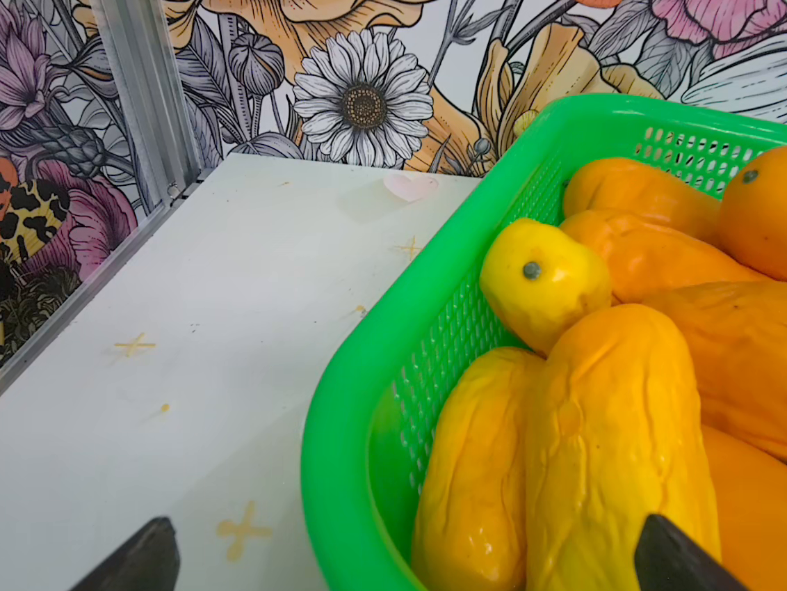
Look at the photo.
Question: How big is the sideways gap from the hand to the green basket @ 365,564, and which way?
Answer: 0.01 m to the left

Question: Given the gripper's current pointing direction, how far ahead of the fingertips is the big mango @ 615,457?
Answer: 0.04 m

Question: How far off is the yellow mango @ 466,556 from whoever took this picture?
Answer: 0.15 m

Question: To point the jaws dead-on at the yellow mango @ 466,556, how much should they move horizontally and vertically in the tool frame?
Answer: 0.02 m to the right and 0.05 m down

Question: Give the horizontal offset in the image from the fingertips to the big mango @ 615,457.
Answer: 0.06 m to the right

Question: How far from the camera would you say the green basket @ 365,564 is?
Answer: 0.10 m

